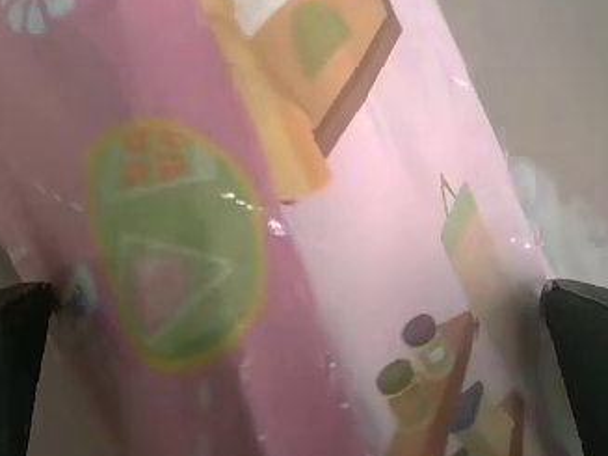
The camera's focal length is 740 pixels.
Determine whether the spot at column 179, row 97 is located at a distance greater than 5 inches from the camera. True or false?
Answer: False
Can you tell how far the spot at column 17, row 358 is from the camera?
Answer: 7.8 centimeters
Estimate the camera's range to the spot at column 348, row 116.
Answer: 8.0 centimeters
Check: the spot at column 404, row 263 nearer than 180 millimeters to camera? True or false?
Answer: True
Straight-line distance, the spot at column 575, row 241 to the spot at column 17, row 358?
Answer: 9.9 centimeters
